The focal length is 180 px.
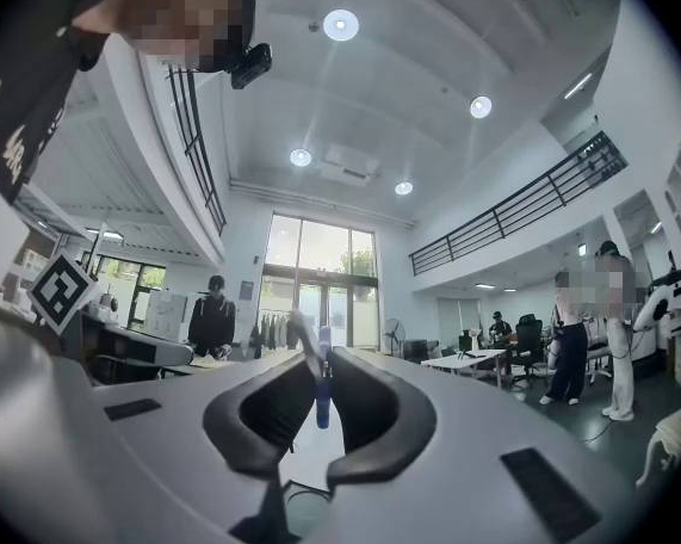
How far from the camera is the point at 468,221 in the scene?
3.987 m

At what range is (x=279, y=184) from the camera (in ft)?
16.094

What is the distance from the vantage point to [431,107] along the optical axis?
9.918ft

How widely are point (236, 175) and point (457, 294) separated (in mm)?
8019

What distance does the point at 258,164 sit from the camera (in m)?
4.177

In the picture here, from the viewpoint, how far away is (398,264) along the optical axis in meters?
5.574

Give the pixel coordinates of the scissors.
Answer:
(322,378)

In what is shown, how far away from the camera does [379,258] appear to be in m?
5.408

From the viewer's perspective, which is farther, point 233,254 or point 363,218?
point 363,218

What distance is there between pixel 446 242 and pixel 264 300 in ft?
16.375

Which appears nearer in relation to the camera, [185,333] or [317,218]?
[185,333]

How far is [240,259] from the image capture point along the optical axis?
393.5 cm

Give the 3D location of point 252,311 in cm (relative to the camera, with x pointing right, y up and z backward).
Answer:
(-197.4, -92.7, -374.4)

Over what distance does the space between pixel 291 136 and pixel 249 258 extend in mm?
3164

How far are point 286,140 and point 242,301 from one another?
4.016 m

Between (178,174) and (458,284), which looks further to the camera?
(458,284)

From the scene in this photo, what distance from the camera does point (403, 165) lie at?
4565 mm

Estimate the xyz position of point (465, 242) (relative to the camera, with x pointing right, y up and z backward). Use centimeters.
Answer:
(319.3, 69.5, -408.3)
